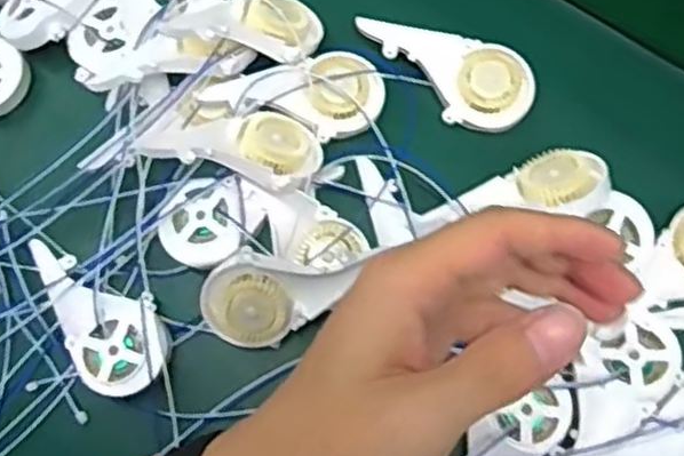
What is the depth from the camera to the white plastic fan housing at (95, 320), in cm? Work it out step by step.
Edge pixels: (35, 238), (104, 396)
True span across the line of sight: about 8.4 cm
Span in pixels = sqrt((104 - 35)^2 + (396 - 238)^2) = 172 px
Focal length: about 800 px
Distance from the camera = focal length * true span / span in pixels = 800 * 8.4 / 172 = 39.1 cm
